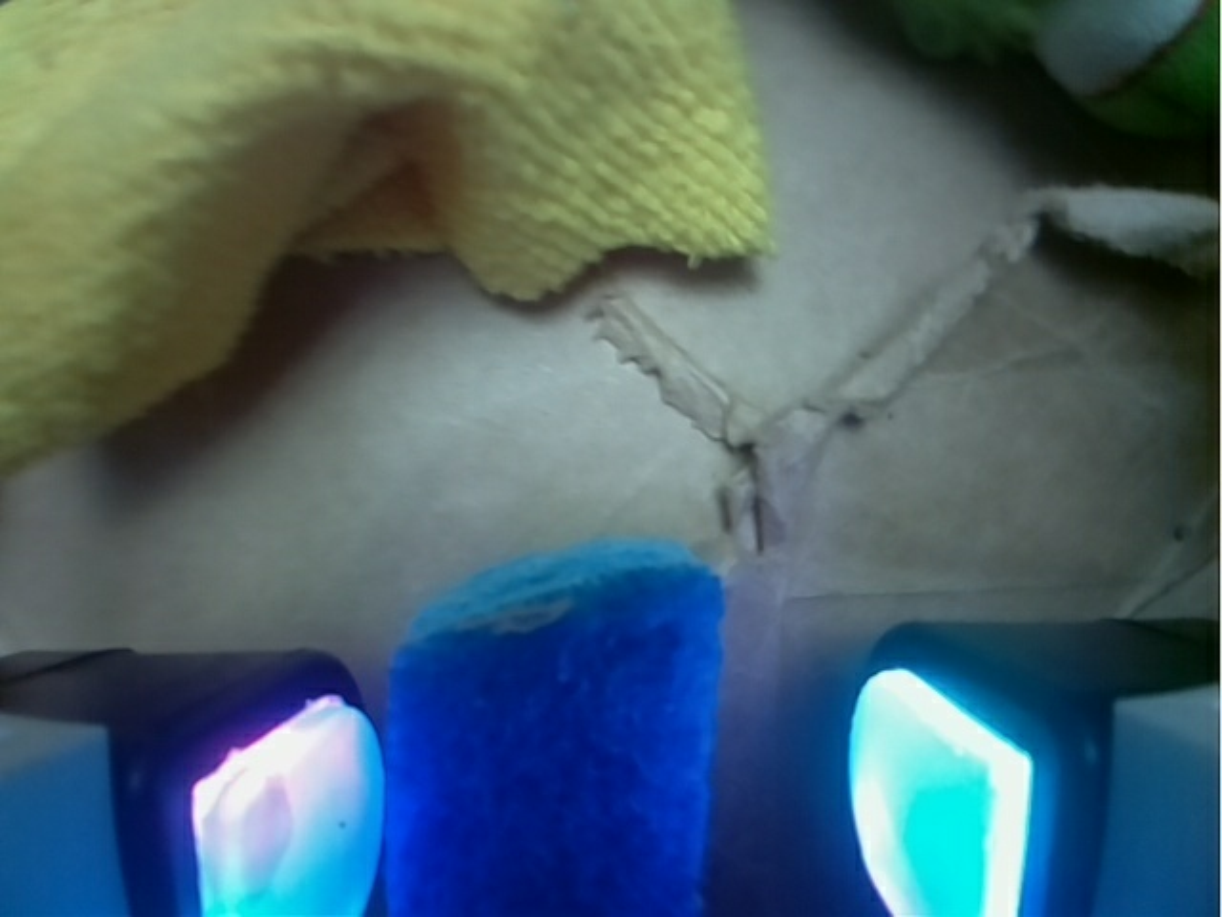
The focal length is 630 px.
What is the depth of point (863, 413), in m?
0.069
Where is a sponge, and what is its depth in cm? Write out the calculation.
Pixel: (548, 730)
Endpoints: (388, 726), (712, 732)
Size in pixels = √((712 − 388)² + (732 − 726)²) = 324 px
Physical size ≈ 2.5 cm
Distance = focal length × physical size ÷ size in pixels = 630 × 2.5 ÷ 324 = 4.9 cm
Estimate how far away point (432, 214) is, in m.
0.073
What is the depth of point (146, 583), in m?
0.078
